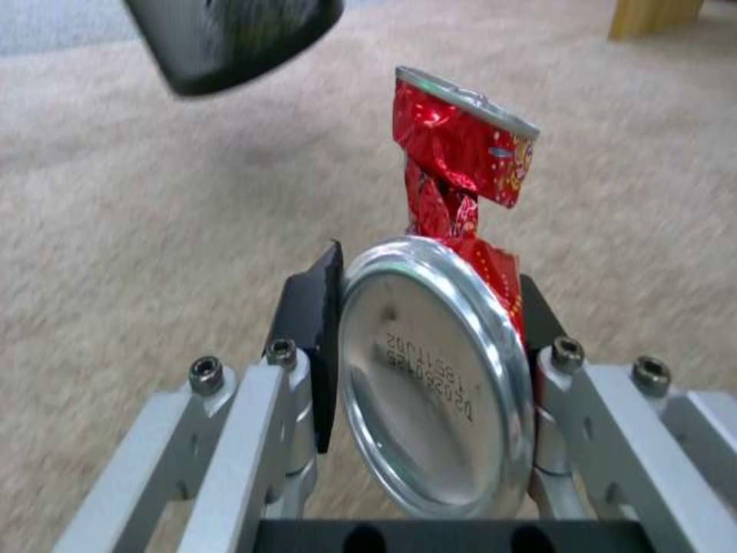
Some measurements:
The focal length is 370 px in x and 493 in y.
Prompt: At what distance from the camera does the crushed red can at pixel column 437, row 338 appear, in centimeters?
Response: About 9.2 centimeters.

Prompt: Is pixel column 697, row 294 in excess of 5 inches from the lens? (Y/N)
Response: Y.

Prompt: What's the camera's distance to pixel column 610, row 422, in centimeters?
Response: About 6.3 centimeters.

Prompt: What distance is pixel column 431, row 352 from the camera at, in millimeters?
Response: About 95 millimeters.

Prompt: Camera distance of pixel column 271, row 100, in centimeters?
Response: About 50.8 centimeters.

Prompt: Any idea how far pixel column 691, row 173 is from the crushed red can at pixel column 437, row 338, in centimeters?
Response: About 42.8 centimeters.

